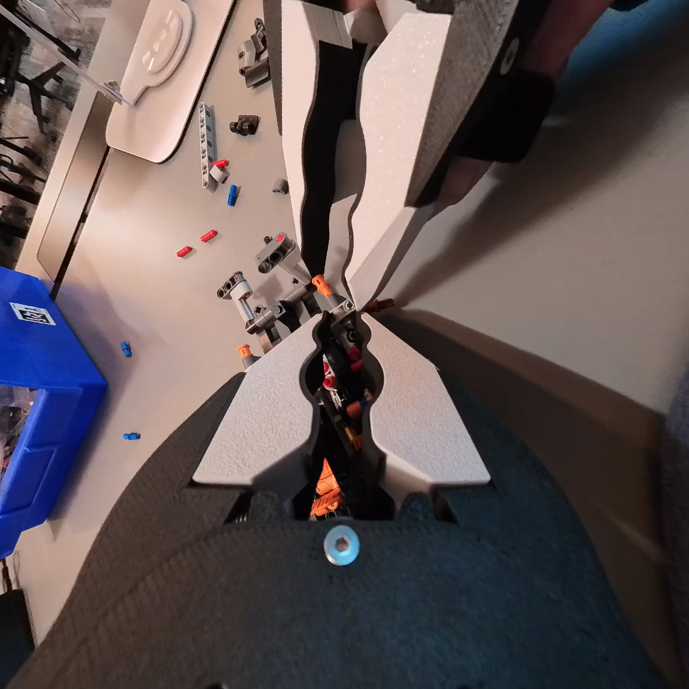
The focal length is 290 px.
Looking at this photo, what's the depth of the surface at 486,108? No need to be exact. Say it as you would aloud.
three inches
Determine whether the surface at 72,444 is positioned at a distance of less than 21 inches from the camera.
yes
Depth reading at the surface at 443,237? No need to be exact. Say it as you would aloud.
six inches
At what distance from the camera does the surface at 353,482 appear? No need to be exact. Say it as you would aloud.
five inches
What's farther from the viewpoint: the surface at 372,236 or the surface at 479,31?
the surface at 372,236
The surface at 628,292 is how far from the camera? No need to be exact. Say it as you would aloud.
five inches
